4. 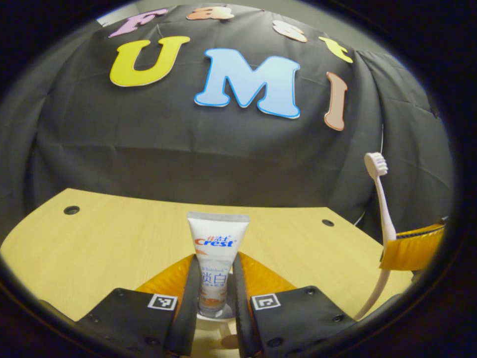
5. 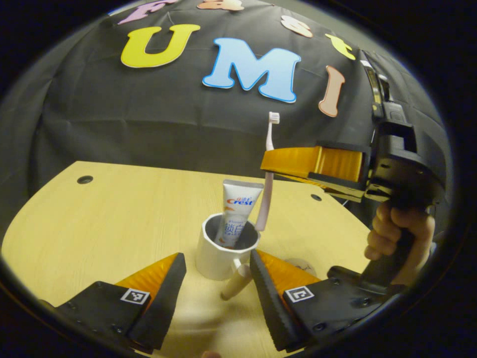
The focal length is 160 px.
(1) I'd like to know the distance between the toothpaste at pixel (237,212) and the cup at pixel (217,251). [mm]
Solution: Somewhere around 65 mm.
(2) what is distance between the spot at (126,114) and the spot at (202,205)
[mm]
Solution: Just about 490 mm.
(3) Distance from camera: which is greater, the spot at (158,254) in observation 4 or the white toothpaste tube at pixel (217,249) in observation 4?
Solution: I think the spot at (158,254) in observation 4.
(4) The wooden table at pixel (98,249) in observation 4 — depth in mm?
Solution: Close to 203 mm.
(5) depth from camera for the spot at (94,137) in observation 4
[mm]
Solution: Approximately 388 mm.
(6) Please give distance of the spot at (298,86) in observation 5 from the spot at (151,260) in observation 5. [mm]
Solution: Looks like 827 mm.
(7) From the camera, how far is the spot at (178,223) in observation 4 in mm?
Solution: Approximately 403 mm.
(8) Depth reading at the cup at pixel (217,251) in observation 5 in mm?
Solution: Its depth is about 186 mm.
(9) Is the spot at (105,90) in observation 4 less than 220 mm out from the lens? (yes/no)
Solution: No.
